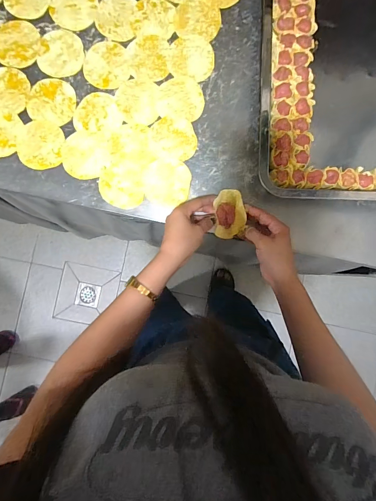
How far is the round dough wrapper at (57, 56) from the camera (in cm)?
53.2
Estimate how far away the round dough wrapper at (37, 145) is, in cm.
52.1
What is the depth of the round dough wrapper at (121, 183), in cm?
51.9
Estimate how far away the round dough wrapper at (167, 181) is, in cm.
51.4
